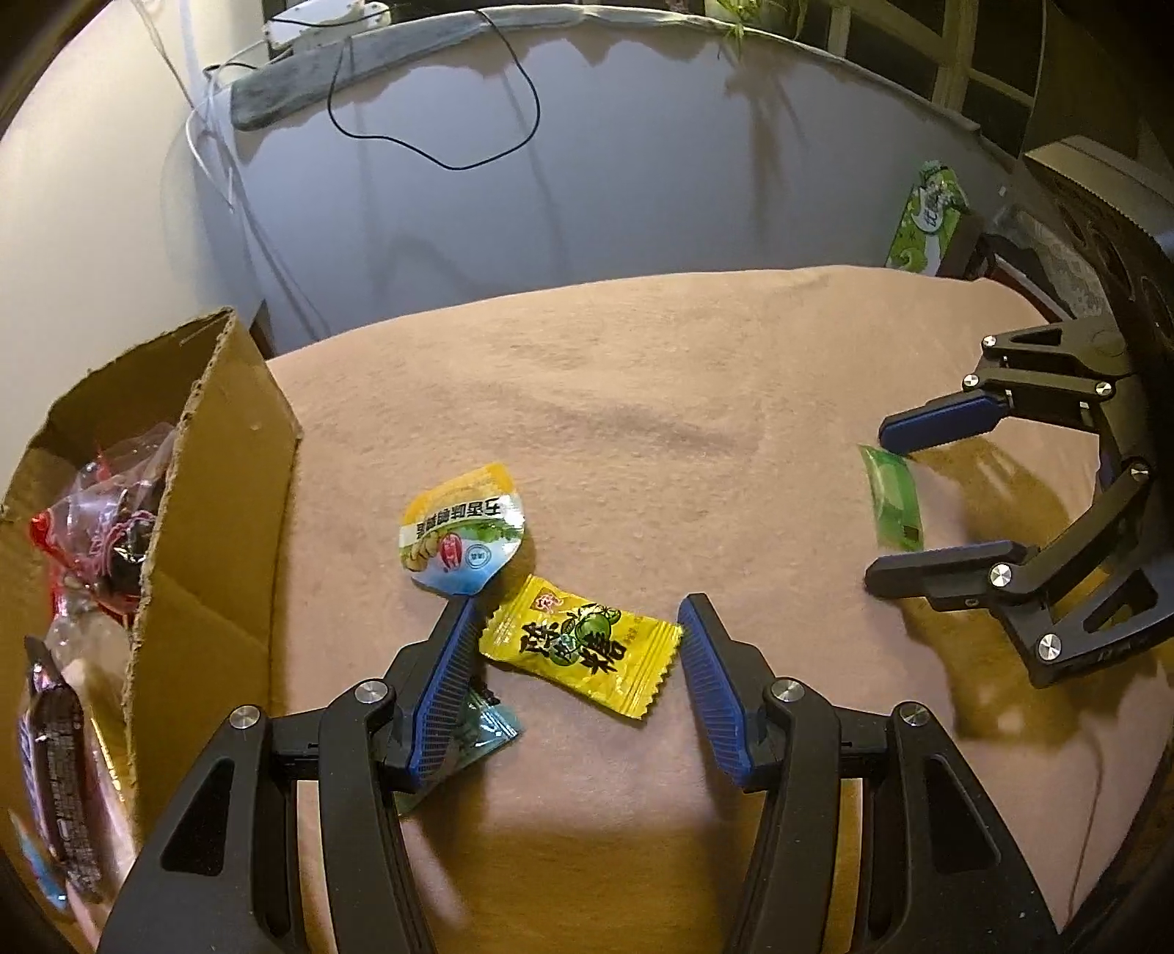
Operator: Suppose a toy car drives from the cardboard box at 219,470 straight to the photo's right side. Does it have to cross the middle of the photo?
Robot: Yes
Operator: To centre the cardboard box at 219,470 in the photo, should the camera be panned left or right?
Robot: Left
